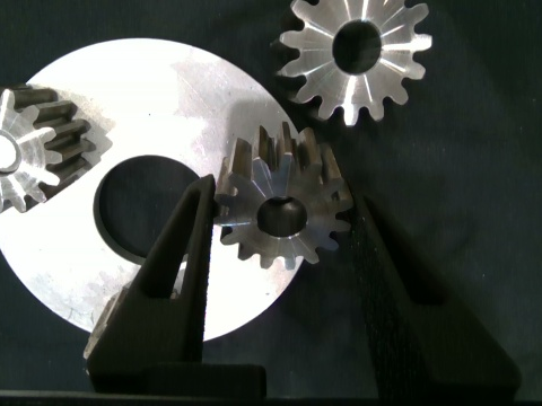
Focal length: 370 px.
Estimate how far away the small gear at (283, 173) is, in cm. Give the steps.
Actual size ≈ 4.4 cm
Endpoints: (283, 123), (283, 257)
Size in pixels = 257 - 123 = 134 px
Depth = focal length · actual size / size in pixels = 370 · 4.4 / 134 = 12.1 cm
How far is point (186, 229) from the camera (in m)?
0.100
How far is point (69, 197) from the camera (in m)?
0.152
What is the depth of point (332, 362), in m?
0.196
